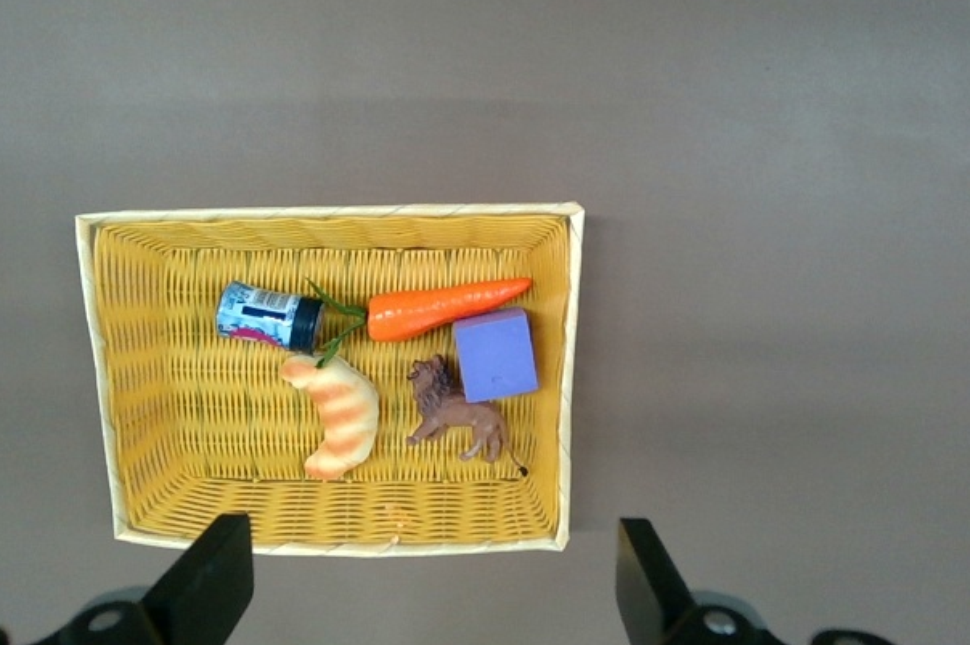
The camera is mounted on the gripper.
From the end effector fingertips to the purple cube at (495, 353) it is 33 cm.
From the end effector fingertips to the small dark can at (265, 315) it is 38 cm.
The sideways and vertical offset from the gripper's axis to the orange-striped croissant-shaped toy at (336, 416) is 11 cm left and 8 cm down.
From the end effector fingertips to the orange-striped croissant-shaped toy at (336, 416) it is 38 cm.
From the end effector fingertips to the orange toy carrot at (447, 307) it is 36 cm.
